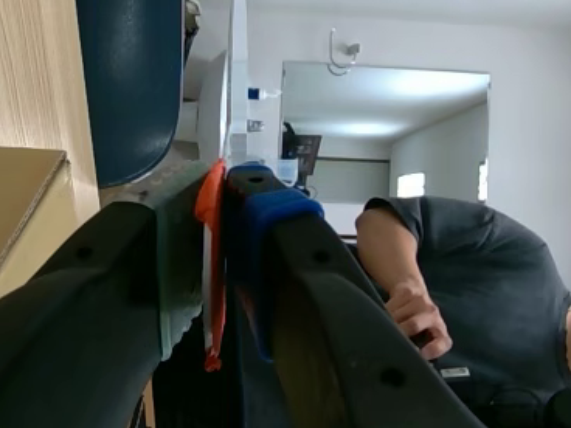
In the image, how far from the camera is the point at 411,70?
2.622 metres

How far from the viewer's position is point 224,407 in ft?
3.338

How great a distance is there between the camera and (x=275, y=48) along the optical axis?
104.21 inches

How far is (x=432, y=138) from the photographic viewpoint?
3085 millimetres

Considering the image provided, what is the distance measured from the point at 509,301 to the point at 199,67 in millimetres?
1834

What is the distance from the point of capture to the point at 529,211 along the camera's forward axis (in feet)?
8.638

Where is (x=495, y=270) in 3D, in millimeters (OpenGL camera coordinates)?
(376, -100, -1098)

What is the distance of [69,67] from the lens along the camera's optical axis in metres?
0.489

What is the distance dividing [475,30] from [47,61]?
2.506 metres

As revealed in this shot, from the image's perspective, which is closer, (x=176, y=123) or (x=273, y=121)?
(x=176, y=123)

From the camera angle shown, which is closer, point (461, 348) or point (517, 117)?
point (461, 348)

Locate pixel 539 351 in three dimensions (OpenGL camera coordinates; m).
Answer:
(0.445, -0.240, -1.084)

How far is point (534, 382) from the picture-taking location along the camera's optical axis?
3.548ft

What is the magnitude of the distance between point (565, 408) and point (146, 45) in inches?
32.45

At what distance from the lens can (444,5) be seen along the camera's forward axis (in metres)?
2.438

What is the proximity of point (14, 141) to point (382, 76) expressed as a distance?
2413 millimetres

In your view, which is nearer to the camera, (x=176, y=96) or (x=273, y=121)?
(x=176, y=96)

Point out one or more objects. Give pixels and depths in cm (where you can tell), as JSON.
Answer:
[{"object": "person", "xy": [501, 269], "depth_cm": 109.9}, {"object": "paddle", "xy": [236, 65]}]
